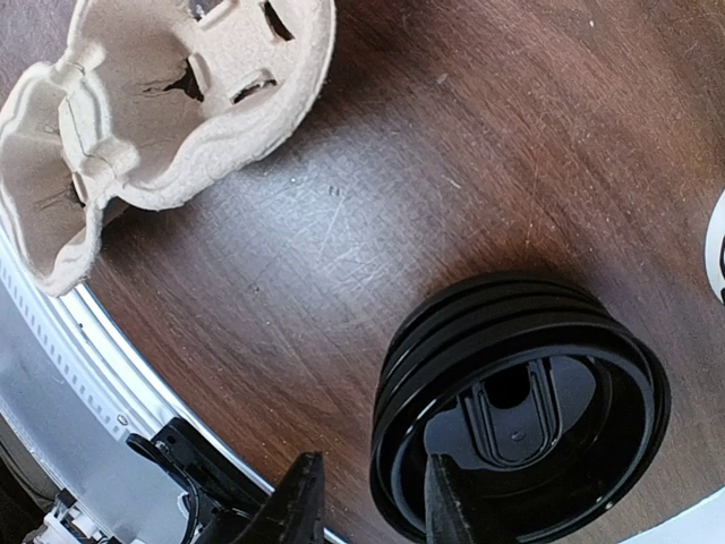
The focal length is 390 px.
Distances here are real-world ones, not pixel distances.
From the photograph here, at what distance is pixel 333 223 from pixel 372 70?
0.058 metres

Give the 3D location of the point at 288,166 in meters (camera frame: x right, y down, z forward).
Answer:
(-0.030, -0.039, 0.141)

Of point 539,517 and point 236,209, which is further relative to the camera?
point 236,209

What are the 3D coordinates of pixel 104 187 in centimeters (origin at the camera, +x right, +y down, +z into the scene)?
(-10.0, -3.1, 12.0)

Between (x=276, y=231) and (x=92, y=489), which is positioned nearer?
(x=276, y=231)

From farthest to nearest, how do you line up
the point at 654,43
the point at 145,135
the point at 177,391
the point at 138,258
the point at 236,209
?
the point at 177,391 → the point at 138,258 → the point at 236,209 → the point at 145,135 → the point at 654,43

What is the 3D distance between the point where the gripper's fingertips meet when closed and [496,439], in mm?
38

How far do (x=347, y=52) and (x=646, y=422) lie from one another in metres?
0.152

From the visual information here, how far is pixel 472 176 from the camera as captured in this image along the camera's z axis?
12.4cm

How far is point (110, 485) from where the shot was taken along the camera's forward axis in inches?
12.62

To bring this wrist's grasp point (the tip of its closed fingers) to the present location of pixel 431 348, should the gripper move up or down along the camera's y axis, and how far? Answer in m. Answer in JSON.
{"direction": "up", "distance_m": 0.034}

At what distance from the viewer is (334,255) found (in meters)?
0.148

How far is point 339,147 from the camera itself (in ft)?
0.437

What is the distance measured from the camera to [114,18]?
105 millimetres

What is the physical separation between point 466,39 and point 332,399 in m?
0.160

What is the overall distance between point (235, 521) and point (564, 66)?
298 mm

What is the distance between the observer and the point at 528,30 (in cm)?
10.2

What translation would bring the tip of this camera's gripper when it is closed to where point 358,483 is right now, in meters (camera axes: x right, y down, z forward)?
(-0.007, 0.065, 0.101)

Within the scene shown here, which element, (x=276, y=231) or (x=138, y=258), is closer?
(x=276, y=231)

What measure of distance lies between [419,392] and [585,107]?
10.3 cm

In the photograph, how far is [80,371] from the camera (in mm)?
241

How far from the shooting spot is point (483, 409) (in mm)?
100

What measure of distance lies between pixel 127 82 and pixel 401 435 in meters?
0.152

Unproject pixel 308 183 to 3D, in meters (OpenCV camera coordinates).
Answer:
(-0.022, -0.032, 0.141)

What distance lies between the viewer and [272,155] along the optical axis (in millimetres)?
141

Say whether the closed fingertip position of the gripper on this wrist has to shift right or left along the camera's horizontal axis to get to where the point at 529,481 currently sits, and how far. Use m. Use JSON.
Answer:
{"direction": "right", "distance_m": 0.053}

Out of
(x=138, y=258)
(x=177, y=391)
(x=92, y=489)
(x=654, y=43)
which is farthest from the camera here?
(x=92, y=489)
